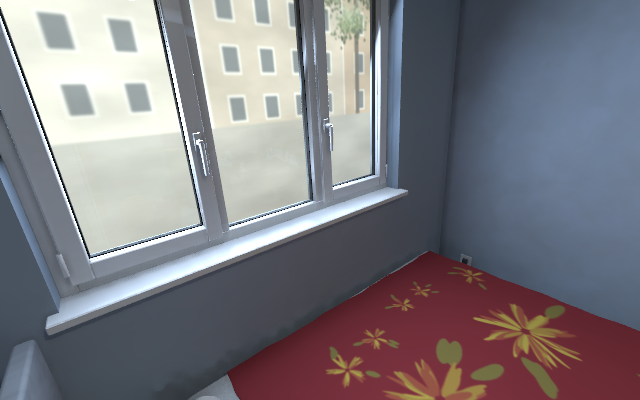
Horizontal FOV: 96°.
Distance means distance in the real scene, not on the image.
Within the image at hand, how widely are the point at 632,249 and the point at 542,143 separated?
2.242 feet

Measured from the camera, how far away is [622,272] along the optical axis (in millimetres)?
1518

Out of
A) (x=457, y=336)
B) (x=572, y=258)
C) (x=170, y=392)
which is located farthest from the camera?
(x=572, y=258)

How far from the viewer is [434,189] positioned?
2099 mm

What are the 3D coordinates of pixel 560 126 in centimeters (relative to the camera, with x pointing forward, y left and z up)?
(156.7, -131.2, 40.1)

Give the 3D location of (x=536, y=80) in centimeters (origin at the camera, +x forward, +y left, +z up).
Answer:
(159.9, -120.4, 66.5)

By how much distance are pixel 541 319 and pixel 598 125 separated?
1013mm

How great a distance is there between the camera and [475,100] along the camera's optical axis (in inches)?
73.53

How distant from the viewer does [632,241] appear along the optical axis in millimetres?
1459

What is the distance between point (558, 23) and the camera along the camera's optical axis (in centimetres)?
147.2

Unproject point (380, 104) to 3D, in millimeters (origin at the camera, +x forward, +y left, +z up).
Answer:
(1637, -345, 544)

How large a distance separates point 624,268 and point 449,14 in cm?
171.3

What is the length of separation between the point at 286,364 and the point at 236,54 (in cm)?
263.3

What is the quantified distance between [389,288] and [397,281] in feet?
0.29

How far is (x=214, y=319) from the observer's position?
3.942ft

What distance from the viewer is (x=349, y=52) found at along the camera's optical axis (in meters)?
3.54

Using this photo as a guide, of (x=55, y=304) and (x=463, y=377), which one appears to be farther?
(x=463, y=377)

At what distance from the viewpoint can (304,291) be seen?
58.87 inches

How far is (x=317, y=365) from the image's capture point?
1.22m

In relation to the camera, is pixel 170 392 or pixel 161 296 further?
pixel 170 392

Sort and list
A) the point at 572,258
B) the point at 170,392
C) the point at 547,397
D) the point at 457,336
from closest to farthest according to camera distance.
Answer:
1. the point at 547,397
2. the point at 170,392
3. the point at 457,336
4. the point at 572,258

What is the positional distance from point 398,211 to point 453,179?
1.896 feet

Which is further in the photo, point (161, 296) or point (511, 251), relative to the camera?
point (511, 251)
